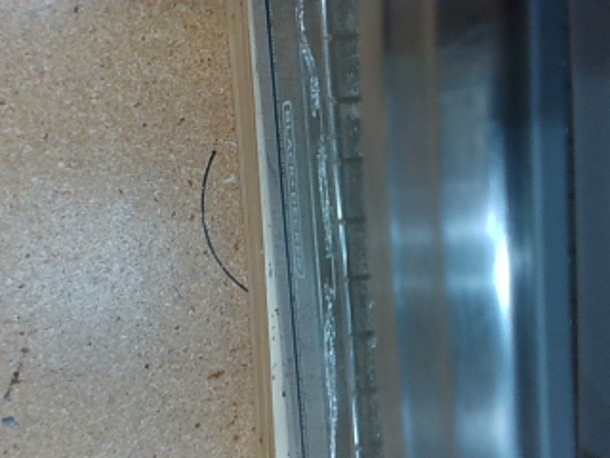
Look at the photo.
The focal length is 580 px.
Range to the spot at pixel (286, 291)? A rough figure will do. 24 cm
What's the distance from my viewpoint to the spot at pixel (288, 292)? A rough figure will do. 24 cm
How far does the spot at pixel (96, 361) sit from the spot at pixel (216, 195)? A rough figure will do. 10 cm
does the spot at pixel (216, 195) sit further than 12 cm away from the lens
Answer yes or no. yes
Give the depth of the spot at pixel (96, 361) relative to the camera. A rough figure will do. 29 cm
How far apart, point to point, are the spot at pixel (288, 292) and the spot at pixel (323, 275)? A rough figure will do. 2 cm
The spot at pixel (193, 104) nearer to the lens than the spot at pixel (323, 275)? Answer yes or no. no
